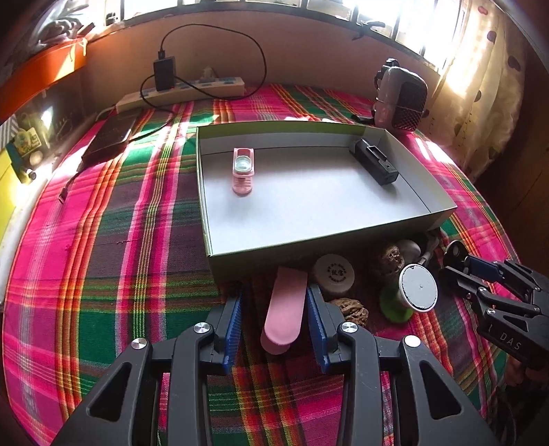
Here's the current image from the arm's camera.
- I'm trying to figure out if the white round tin at (334, 274) or the black block at (374, 160) is closer to the camera. Which?
= white round tin
- For this image, determine the depth of the pink flat case at (284, 309). (in cm) Just the number.
= 9.9
- Please compute the straight-line distance between the open cardboard box at (309, 246) and the white round tin at (334, 274). (in cm) Just the number.
= 2.4
- Let me know the depth of the point at (236, 217). (in cm) Just the number.
= 15.9
- Of the point at (430, 190) and the point at (144, 264), which has the smaller depth?
= point at (144, 264)
- Work out how far the point at (340, 287) is from the camera's viewpoint. (in cm) Just the number.
= 11.6
